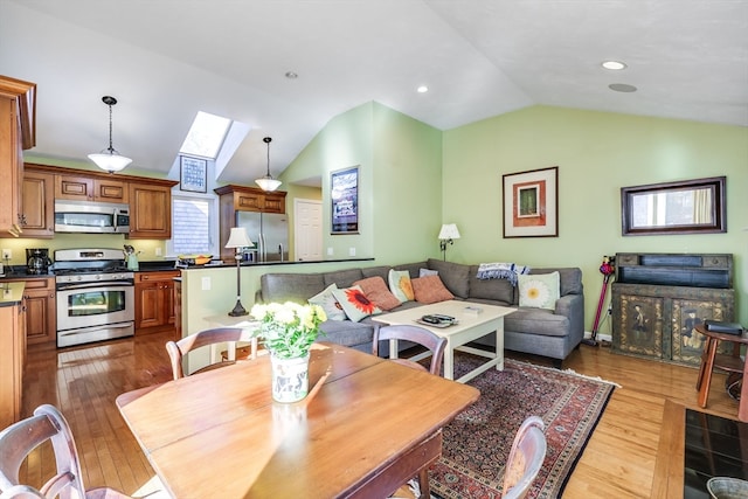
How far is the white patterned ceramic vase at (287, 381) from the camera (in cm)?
117.7
